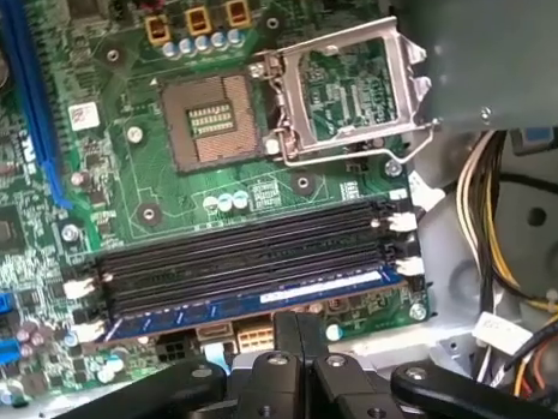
> Determine the distance from the ram seen at <238, 306> to the green motherboard seen at <130, 204>. Answer in a sentence.
A straight line from the ram seen at <238, 306> to the green motherboard seen at <130, 204> would be 2.8 inches long.
> The open processor socket seen at <208, 119> to the spot at <445, 192>, how far? Answer in a sentence.
Taking depth into account, the open processor socket seen at <208, 119> and the spot at <445, 192> are 4.7 inches apart.
> Please report the distance between the lens and the spot at <163, 294>. Tell me briefly.
The scene depth at the spot at <163, 294> is 8.8 inches.
> depth from camera for the spot at <229, 103>
Answer in a sentence.
The picture puts the spot at <229, 103> at a depth of 8.5 inches.
> What's the camera's distance to the green motherboard seen at <130, 204>? Answer in a sentence.
The distance between the lens and the green motherboard seen at <130, 204> is 8.7 inches.
